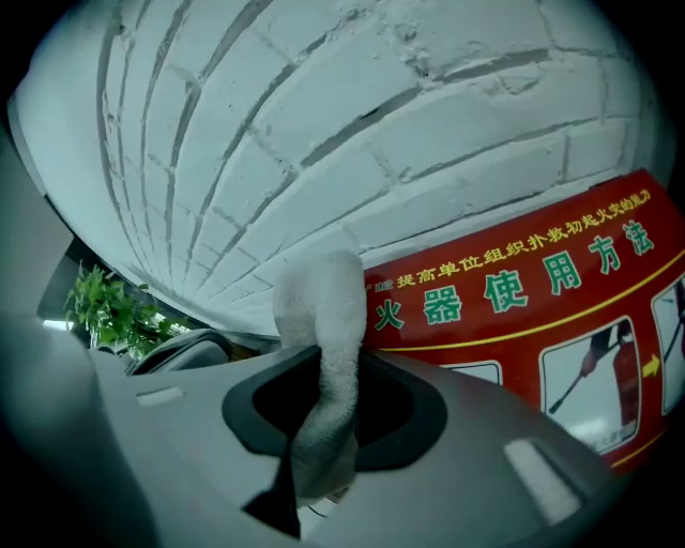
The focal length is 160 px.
I want to know how far the cloth at (x=340, y=369) is from the camera. Use centimeters. Return JSON. -> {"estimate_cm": 8.8}
what depth is pixel (x=323, y=406) at
Use centimeters. Return JSON. -> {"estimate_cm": 8.3}
Compute the depth of pixel (x=448, y=179) in camera coordinates. Use centimeters. Return JSON. -> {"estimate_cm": 11.5}
Measure the straight-line distance from the cloth at (x=340, y=369) to pixel (x=250, y=241). Use centimeters. Return JSON. -> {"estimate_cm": 22.1}
Pixel (x=395, y=364) is how far from the camera (centimeters)? Return JSON. -> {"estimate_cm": 7.4}
How far away from the viewer does pixel (x=470, y=160) sit (centimeters)? Return JSON. -> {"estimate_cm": 9.6}
